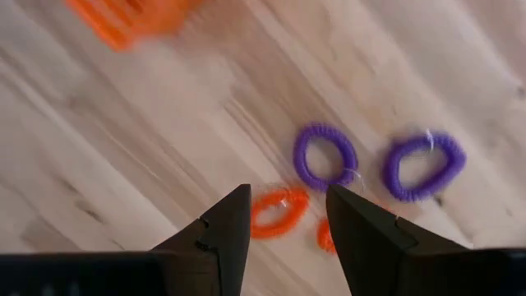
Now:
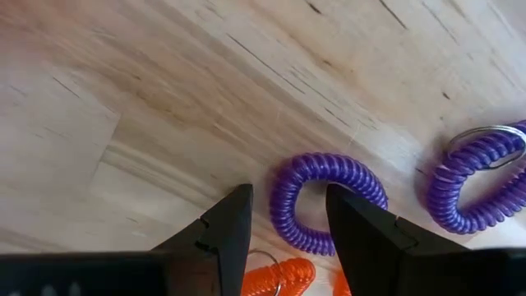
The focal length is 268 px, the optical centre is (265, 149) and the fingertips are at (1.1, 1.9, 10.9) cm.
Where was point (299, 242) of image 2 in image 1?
[307, 180]
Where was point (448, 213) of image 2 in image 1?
[394, 185]
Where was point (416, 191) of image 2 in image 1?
[377, 167]
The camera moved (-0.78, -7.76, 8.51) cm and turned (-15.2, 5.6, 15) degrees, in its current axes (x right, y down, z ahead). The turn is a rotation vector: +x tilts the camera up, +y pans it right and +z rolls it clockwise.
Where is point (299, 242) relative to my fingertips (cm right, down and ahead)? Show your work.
In image 1: (307, 180)
Lens distortion: small
With the camera's turn undone = (307, 180) rotated by (15.2, -5.6, -15) degrees = (278, 101)
Disparity in y = 101 - 242 = -141 px
Pixels from centre = 101 - 149 = -48 px
Depth = (focal length * move down - pixels from centre * move ahead) / disparity = (268 * (-7.76) - (-48) * 8.51) / (-141) = (-2079.68 - (-408.48)) / (-141) = -1671.2 / (-141) = 11.9 cm
Right of the camera = (x - centre x) * depth / focal length = (299 - 265) * 11.9 / 268 = 1.5 cm
Down from the camera = (y - centre y) * depth / focal length = (242 - 149) * 11.9 / 268 = 4.1 cm
From the fingertips = (right, down, depth) - fingertips = (1.5, 4.1, 11.9) - (1.1, 1.9, 10.9) = (0.4, 2.2, 1.0) cm
If I closed now, would that point be between the fingertips? no
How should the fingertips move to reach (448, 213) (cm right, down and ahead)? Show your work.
In image 1: (394, 185)
Lens distortion: small
With the camera's turn undone = (394, 185) rotated by (15.2, -5.6, -15) degrees = (360, 84)
Disparity in y = 84 - 213 = -129 px
Pixels from centre = 84 - 149 = -65 px
Depth = (focal length * move down - pixels from centre * move ahead) / disparity = (268 * (-7.76) - (-65) * 8.51) / (-129) = (-2079.68 - (-553.15)) / (-129) = -1526.53 / (-129) = 11.8 cm
Right of the camera = (x - centre x) * depth / focal length = (448 - 265) * 11.8 / 268 = 8.1 cm
Down from the camera = (y - centre y) * depth / focal length = (213 - 149) * 11.8 / 268 = 2.8 cm
From the fingertips = (right, down, depth) - fingertips = (8.1, 2.8, 11.8) - (1.1, 1.9, 10.9) = (7.0, 0.9, 0.9) cm
If I closed now, would that point be between the fingertips? no
